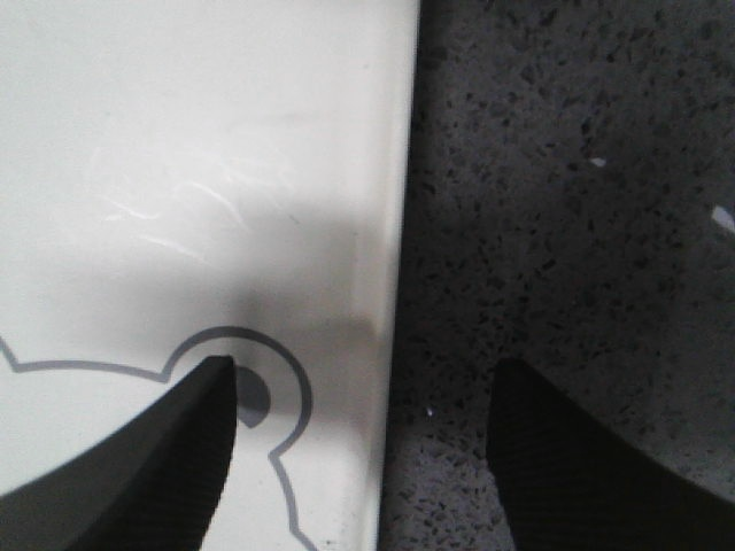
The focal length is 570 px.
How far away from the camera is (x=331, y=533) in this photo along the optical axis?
142 millimetres

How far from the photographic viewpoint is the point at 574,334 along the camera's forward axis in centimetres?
13.1

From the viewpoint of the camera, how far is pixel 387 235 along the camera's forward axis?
125 mm

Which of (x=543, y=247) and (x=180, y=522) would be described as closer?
(x=180, y=522)

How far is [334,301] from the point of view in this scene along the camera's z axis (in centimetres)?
12.9

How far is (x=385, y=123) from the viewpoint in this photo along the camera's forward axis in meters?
0.120

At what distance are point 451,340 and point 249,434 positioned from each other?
5.3 cm

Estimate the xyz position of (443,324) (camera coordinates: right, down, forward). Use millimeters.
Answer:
(18, 16, 132)

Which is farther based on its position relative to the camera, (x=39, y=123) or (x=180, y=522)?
(x=39, y=123)

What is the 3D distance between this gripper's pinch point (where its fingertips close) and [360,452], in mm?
23

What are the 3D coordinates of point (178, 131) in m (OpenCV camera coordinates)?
(-0.041, -0.027, 0.123)

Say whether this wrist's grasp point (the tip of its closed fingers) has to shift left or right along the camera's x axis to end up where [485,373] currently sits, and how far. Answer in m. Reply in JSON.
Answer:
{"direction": "right", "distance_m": 0.028}

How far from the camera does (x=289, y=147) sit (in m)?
0.123

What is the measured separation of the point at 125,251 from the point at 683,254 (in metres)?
0.124

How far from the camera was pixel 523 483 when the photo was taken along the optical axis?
9.9cm

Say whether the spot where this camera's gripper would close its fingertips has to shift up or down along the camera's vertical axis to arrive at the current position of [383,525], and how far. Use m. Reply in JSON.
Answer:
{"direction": "down", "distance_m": 0.038}

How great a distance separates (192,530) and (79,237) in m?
0.073

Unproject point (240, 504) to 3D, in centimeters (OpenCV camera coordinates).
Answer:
(-3.1, 6.1, 14.1)

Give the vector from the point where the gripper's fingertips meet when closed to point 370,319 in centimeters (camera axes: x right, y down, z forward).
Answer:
(0.1, -1.6, 0.9)

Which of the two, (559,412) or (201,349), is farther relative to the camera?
(201,349)

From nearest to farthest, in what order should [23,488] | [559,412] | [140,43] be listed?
[23,488] < [559,412] < [140,43]

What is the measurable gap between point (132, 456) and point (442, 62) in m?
0.092

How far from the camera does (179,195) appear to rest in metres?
0.126

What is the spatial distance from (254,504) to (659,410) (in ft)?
0.326

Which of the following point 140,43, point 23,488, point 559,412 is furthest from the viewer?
point 140,43

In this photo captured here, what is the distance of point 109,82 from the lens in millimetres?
122
